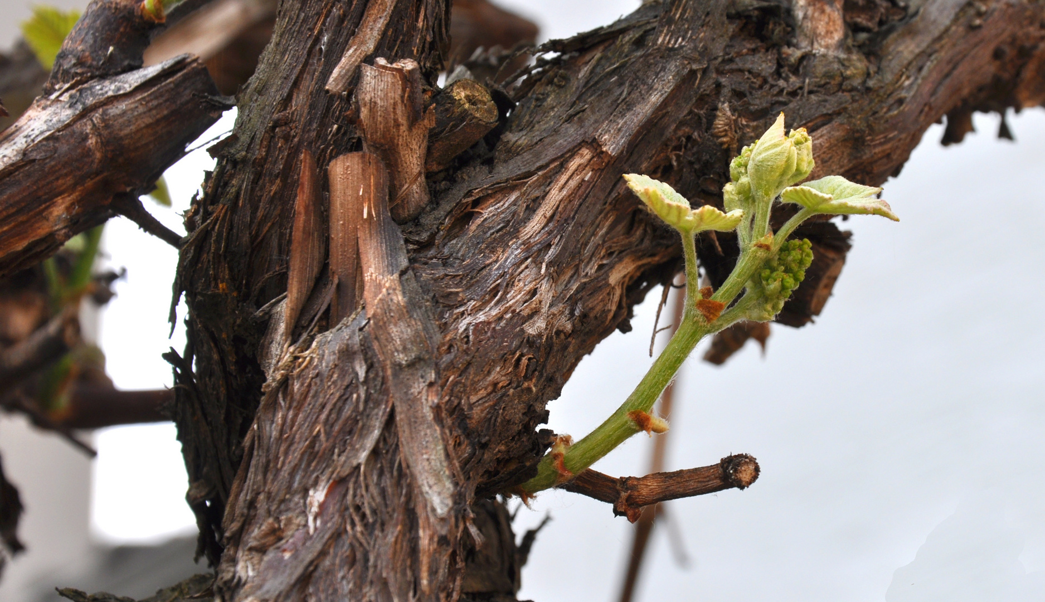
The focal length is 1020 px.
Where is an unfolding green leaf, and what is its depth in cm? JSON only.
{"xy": [680, 207], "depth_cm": 21.6}
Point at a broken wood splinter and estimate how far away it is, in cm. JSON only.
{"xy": [664, 485], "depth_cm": 24.1}
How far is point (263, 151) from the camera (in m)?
0.25
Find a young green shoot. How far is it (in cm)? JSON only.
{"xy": [739, 289], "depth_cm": 23.9}
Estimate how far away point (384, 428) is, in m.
0.21
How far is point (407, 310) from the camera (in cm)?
21.8
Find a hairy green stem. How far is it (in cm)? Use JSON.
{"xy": [620, 417], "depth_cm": 24.1}
